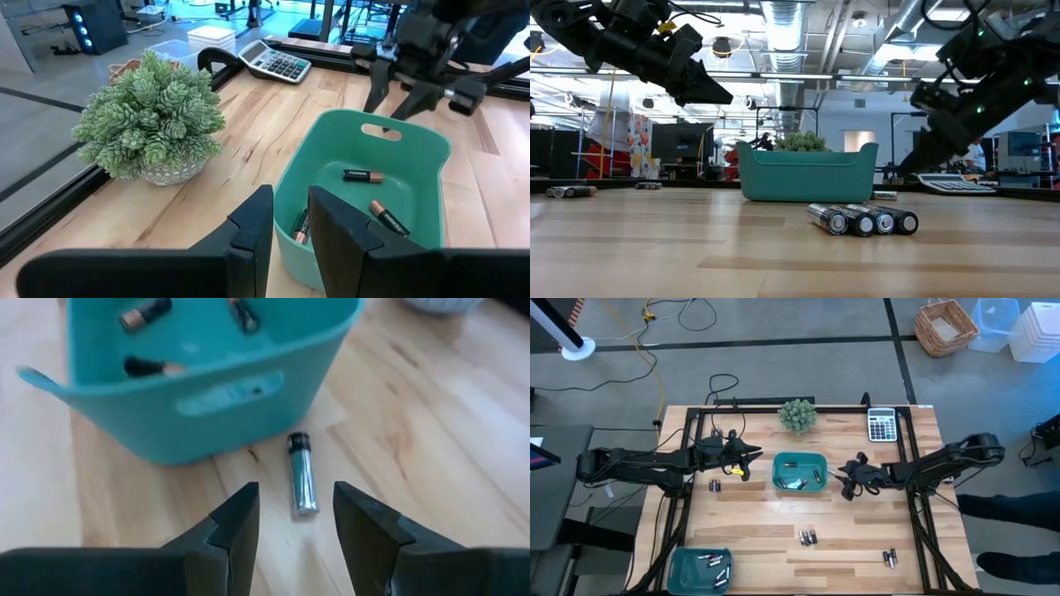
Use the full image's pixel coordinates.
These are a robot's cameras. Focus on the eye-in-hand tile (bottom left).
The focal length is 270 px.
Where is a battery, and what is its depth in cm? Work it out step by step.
Location: (302, 473)
Edge pixels: (296, 433), (307, 515)
Span in the image = sqrt((307 - 296)**2 + (515 - 433)**2) = 83 px
Physical span ~ 5.0 cm
Depth = focal length * physical span / span in the image = 270 * 5.0 / 83 = 16.3 cm
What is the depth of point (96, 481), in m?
0.156
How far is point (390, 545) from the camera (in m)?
0.061
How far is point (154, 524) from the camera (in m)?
0.144
